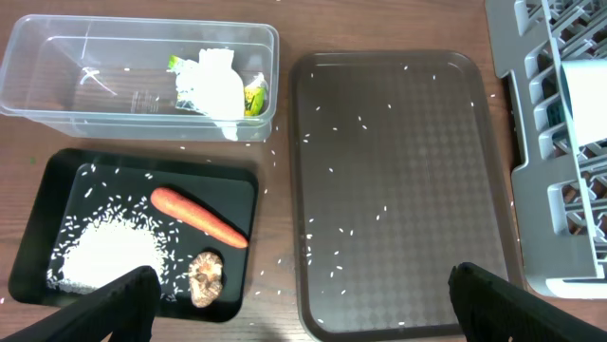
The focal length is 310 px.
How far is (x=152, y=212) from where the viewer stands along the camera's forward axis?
1.361 ft

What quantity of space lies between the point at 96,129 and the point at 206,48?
0.598 ft

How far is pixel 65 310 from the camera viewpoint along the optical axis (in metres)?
0.066

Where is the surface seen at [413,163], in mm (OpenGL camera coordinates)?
(156, 11, -446)

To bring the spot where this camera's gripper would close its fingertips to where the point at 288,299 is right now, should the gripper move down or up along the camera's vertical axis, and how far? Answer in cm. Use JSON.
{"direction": "down", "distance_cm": 13.1}

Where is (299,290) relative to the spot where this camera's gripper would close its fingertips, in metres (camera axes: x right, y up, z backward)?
(-0.008, -0.118, -0.298)

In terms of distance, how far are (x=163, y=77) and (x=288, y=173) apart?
0.243m

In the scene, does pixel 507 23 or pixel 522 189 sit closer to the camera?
pixel 522 189

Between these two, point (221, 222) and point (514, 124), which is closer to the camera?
point (221, 222)

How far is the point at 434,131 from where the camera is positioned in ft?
1.511

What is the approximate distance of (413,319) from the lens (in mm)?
392

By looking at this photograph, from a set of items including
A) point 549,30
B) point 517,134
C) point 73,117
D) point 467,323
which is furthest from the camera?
point 517,134

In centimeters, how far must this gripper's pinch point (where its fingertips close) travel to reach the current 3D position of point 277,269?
32.4

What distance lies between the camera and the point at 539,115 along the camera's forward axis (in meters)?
0.410

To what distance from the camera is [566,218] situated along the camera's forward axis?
369mm

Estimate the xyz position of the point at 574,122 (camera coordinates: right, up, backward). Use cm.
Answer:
(32.2, 5.9, -36.6)

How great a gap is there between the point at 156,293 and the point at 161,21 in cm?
38.9

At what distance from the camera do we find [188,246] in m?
0.406

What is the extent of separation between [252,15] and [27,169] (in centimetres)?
40.1

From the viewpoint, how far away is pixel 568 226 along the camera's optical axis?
1.197 ft

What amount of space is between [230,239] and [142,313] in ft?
1.046

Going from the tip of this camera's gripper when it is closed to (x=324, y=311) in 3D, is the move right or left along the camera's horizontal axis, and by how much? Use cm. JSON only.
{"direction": "right", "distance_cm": 2.5}

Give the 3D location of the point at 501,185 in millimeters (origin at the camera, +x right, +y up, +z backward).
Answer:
(281, -21, -439)

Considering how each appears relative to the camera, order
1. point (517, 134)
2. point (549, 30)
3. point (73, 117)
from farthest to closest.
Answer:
point (517, 134) → point (549, 30) → point (73, 117)

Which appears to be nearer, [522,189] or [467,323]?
[467,323]

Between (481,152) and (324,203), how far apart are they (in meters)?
0.247

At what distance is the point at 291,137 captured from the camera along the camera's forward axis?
1.469 feet
